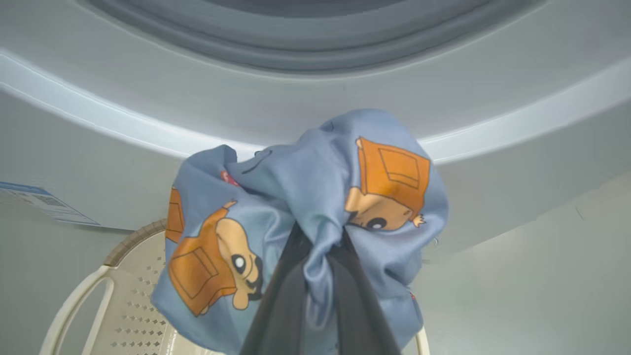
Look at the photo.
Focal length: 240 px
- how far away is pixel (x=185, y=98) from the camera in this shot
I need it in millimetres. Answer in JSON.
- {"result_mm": 165}
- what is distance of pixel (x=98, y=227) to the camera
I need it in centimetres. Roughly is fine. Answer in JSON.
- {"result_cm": 28}
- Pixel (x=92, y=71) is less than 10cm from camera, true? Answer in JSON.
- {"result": false}
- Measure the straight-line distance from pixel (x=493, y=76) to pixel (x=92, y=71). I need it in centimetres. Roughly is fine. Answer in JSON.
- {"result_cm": 24}
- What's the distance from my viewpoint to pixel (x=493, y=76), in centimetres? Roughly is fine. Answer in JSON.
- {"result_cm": 13}
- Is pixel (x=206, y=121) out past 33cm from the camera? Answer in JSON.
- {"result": false}
